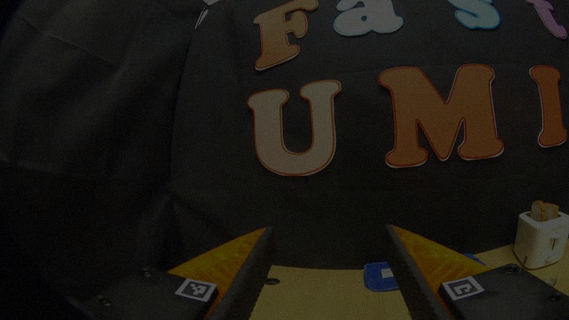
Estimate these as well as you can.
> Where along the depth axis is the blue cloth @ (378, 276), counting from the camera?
I'd estimate 56.9 centimeters.
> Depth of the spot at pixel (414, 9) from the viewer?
Depth: 52.7 centimeters.
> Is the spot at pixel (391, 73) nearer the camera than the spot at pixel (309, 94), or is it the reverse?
The spot at pixel (391, 73), by the look of it.
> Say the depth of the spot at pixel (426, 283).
Somewhere near 7.2 centimeters.
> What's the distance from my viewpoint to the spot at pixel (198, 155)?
Its depth is about 77.5 centimeters.
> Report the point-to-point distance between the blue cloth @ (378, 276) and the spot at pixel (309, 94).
Roughly 66.9 centimeters.
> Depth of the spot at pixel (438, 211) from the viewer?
53.9 centimeters.
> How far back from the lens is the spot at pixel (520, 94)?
The depth is 38.6 centimeters.
